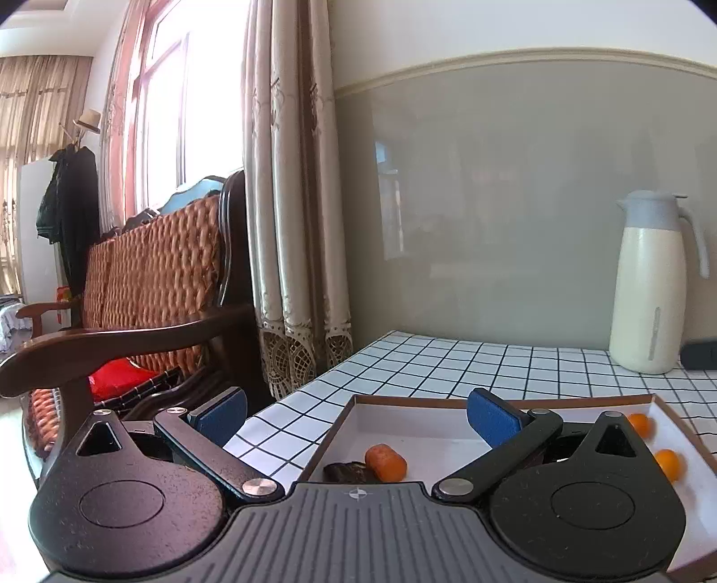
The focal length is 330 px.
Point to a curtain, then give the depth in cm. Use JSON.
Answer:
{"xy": [296, 224], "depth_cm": 62.4}

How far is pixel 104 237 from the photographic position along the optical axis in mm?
1440

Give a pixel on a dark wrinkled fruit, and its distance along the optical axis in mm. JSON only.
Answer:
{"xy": [347, 471], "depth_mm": 241}

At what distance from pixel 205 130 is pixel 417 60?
0.922 m

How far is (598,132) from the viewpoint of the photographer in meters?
0.411

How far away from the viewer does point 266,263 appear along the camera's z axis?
2.126 ft

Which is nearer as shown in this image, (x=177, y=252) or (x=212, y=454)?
(x=212, y=454)

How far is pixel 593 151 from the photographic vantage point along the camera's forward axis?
427mm

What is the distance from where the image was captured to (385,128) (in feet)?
2.049

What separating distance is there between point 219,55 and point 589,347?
1.536 meters

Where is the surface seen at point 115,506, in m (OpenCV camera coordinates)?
(-0.048, 0.039, 0.044)

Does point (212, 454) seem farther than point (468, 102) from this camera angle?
No

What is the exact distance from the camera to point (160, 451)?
80mm

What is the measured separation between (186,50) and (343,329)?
1.529 meters

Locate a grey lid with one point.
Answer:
[651,211]

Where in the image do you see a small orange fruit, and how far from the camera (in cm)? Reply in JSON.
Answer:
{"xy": [385, 461], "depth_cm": 25.1}

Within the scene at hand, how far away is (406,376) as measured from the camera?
1.557ft

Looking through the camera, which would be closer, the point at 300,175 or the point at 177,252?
the point at 300,175

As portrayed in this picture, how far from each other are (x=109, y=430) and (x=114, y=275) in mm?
1499

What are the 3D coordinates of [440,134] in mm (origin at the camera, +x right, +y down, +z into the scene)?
(158, -338, 570)

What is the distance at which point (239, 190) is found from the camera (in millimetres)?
711
